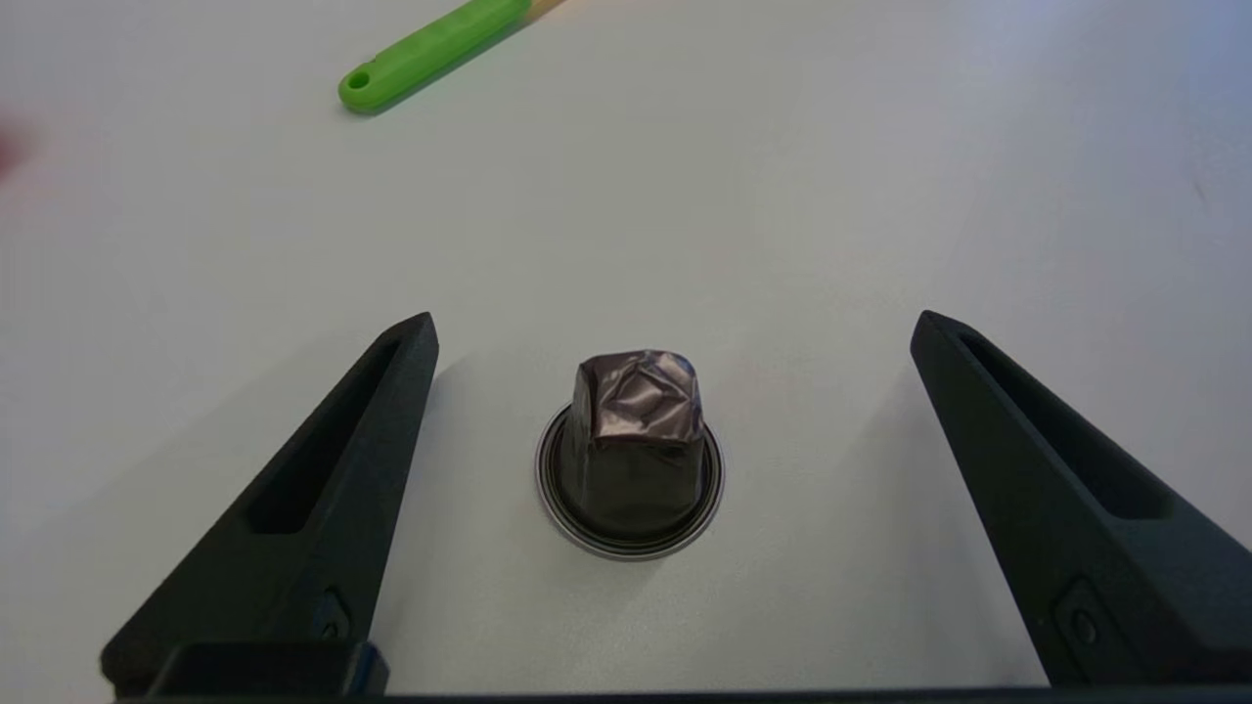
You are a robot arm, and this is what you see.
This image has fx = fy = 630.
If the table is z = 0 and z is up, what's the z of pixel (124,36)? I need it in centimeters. 0.0 centimeters
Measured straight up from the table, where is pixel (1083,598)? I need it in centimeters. 3.8 centimeters
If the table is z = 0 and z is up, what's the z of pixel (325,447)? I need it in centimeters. 3.5 centimeters
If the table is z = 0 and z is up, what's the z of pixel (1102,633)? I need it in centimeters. 4.0 centimeters
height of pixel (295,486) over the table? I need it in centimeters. 3.7 centimeters
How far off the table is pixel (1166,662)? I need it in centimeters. 4.7 centimeters
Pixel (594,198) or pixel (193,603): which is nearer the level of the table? pixel (594,198)
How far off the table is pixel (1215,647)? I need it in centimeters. 5.1 centimeters
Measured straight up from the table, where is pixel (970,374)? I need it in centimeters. 3.4 centimeters
